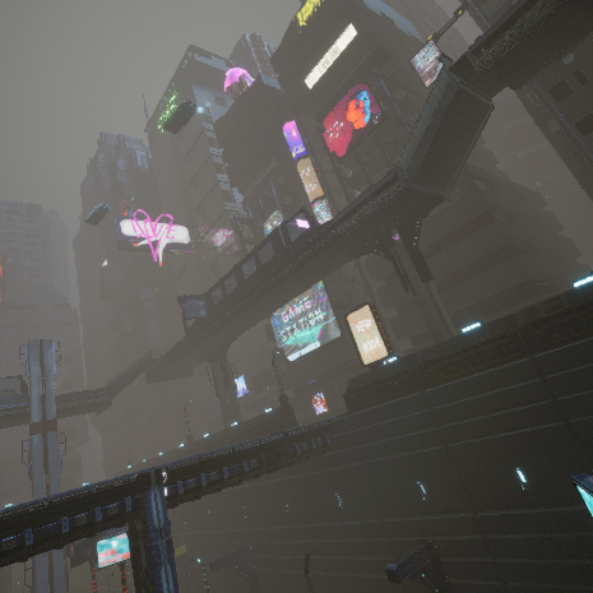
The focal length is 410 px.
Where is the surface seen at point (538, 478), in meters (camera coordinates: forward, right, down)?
(20.25, 10.69, 7.98)

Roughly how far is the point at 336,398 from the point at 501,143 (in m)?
57.9

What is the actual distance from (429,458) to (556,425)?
681cm

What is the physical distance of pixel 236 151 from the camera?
56171mm

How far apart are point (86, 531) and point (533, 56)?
3219 centimetres

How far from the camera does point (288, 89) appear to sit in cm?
4721

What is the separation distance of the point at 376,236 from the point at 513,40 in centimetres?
1393

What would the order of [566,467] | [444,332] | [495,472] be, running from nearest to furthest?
1. [566,467]
2. [495,472]
3. [444,332]

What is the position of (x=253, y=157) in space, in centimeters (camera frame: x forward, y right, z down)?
(5254, -590, -1871)

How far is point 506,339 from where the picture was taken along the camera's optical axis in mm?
21135

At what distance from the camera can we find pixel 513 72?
74.9ft

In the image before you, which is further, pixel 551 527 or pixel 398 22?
pixel 398 22

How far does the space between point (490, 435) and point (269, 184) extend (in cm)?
3541

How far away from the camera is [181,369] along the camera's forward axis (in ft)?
174

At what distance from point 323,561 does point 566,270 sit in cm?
2936

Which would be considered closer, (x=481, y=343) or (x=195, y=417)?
(x=481, y=343)

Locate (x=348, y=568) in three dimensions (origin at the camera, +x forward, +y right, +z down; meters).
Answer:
(28.16, 3.11, 16.95)

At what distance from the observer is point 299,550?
31492 millimetres

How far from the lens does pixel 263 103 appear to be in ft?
167

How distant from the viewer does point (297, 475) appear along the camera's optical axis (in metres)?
31.6

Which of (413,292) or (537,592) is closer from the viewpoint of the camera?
(537,592)

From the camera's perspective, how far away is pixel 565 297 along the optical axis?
1964 cm

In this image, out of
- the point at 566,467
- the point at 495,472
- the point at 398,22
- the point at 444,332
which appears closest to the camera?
the point at 566,467
